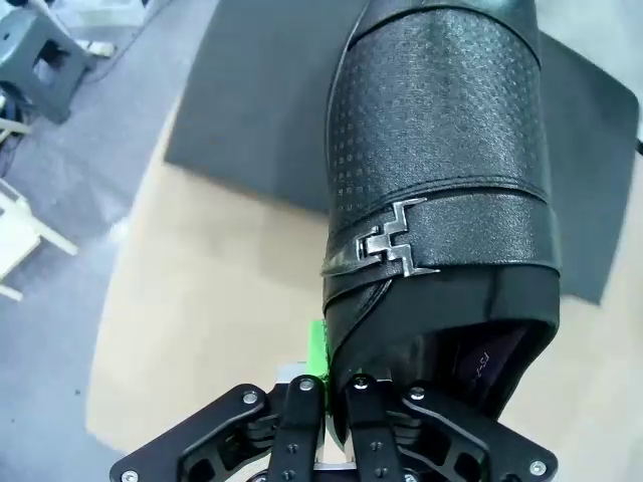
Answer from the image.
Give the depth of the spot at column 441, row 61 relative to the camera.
96 millimeters
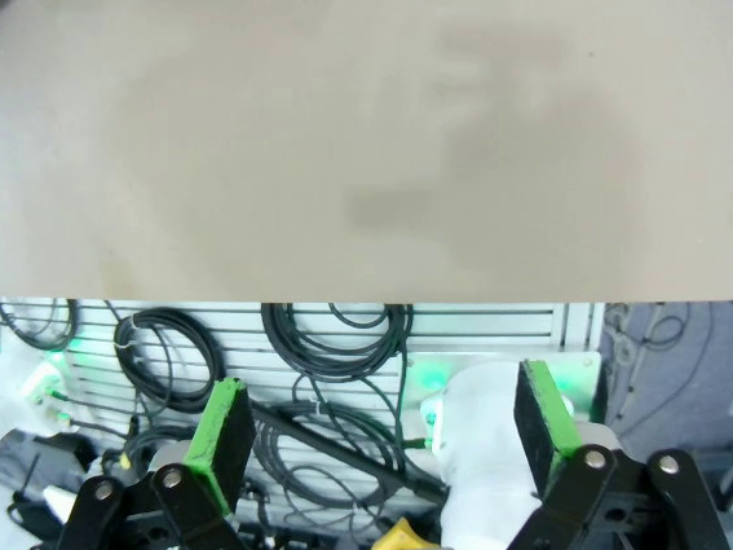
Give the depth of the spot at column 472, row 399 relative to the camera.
499 millimeters
